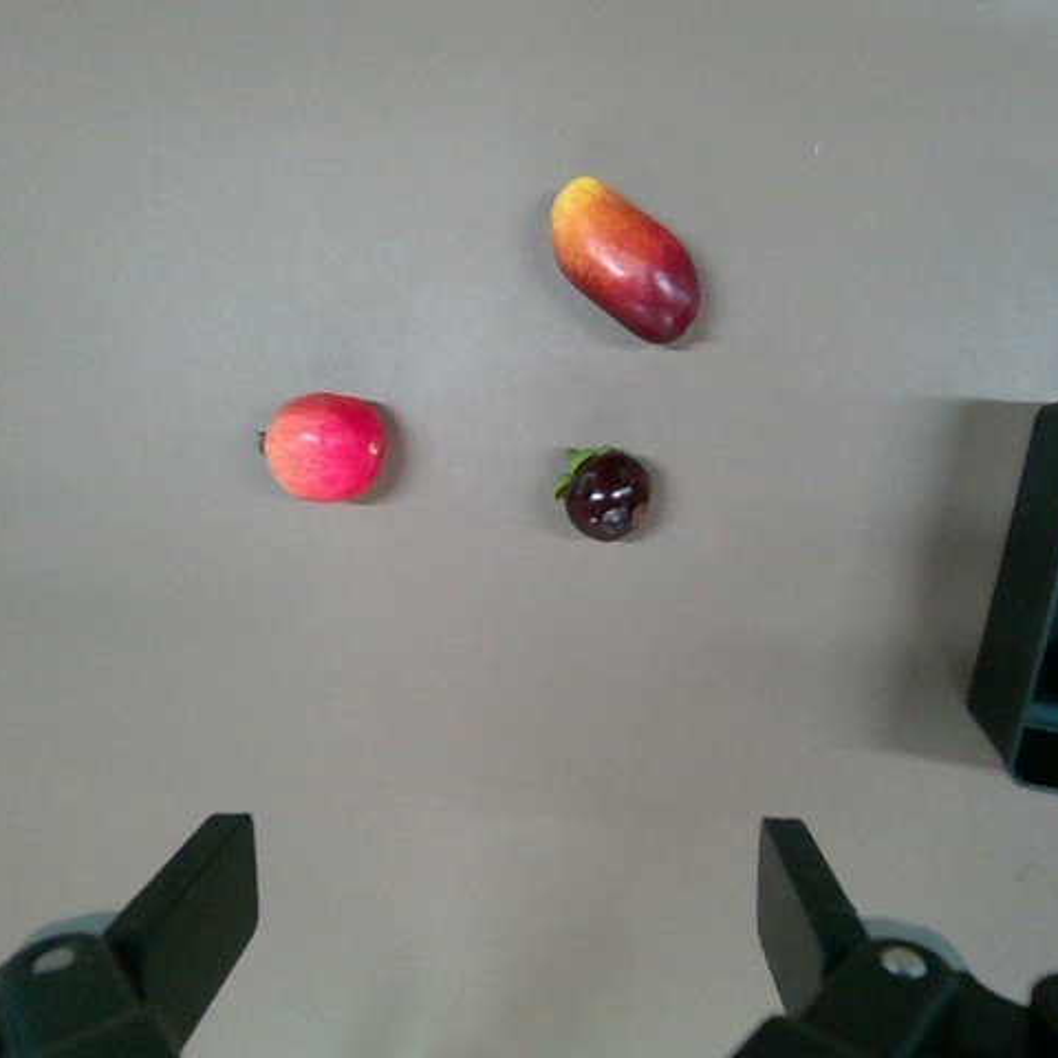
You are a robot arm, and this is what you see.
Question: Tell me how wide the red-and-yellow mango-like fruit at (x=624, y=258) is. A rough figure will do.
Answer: It's about 6 cm across.

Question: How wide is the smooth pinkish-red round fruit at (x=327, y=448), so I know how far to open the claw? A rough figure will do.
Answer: My estimate is 8 cm.

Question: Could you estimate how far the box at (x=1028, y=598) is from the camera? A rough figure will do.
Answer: About 52 cm from the camera.

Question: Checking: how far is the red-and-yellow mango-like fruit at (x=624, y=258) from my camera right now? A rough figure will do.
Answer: Maybe 53 cm.

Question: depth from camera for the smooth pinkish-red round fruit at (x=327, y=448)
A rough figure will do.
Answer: The smooth pinkish-red round fruit at (x=327, y=448) sits about 56 cm away.

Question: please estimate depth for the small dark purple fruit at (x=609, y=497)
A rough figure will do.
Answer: The small dark purple fruit at (x=609, y=497) sits about 56 cm away.

